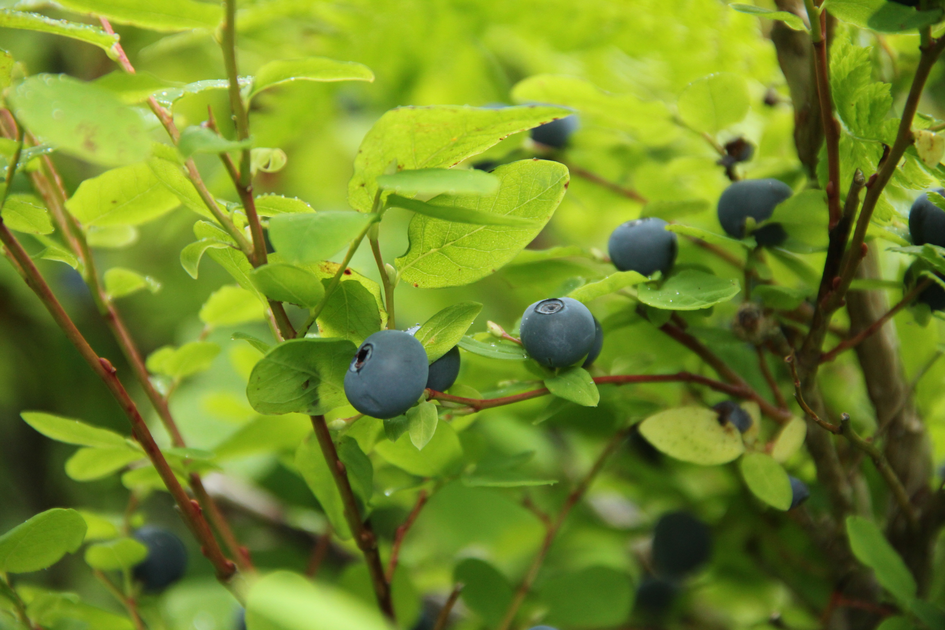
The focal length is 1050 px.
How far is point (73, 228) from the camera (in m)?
0.138
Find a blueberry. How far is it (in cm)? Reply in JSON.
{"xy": [386, 374], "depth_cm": 10.9}
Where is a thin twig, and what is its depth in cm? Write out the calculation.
Location: (354, 516)
Opposite edges: (316, 415), (392, 618)
Size in pixels = √((392 − 316)² + (618 − 415)²) = 217 px
Actual size ≈ 2.7 cm
Distance = focal length × actual size / size in pixels = 1050 × 2.7 / 217 = 13.1 cm
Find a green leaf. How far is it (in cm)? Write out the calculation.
Location: (435, 139)
Opposite edges: (355, 165), (569, 110)
Size in pixels = √((569 − 355)² + (165 − 110)²) = 221 px
Actual size ≈ 2.3 cm
Distance = focal length × actual size / size in pixels = 1050 × 2.3 / 221 = 10.9 cm
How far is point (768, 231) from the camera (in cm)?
13.8
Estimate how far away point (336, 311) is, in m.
0.118
